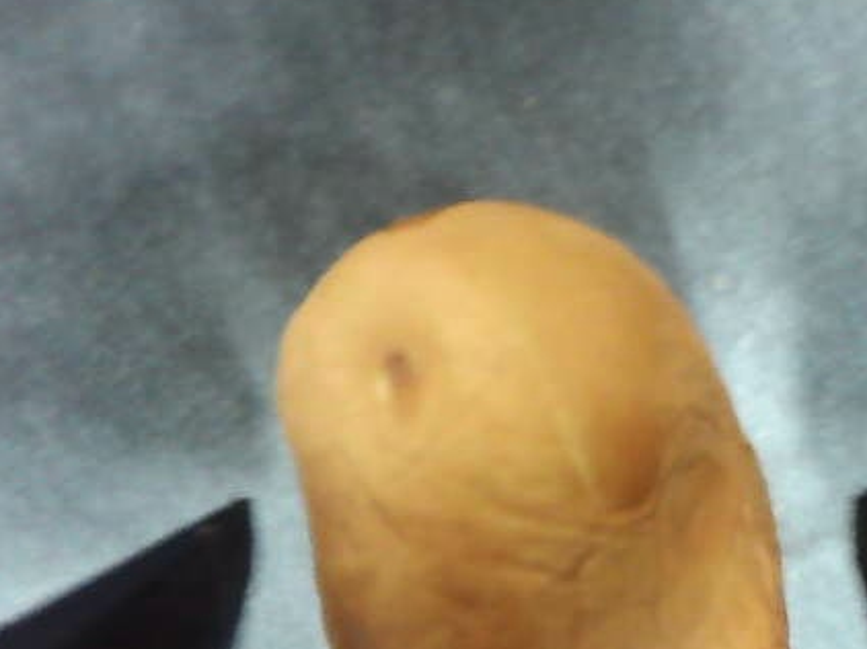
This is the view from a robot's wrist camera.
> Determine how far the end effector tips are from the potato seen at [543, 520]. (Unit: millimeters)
36mm
